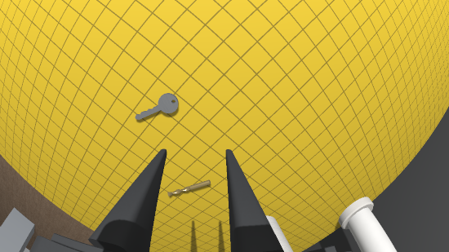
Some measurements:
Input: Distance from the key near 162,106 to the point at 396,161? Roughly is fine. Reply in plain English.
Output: The distance is about 45 centimeters.
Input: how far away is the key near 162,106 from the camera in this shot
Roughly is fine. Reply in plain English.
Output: Roughly 20 centimeters.
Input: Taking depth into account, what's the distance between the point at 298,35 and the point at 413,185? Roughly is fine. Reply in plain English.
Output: The distance is about 57 centimeters.
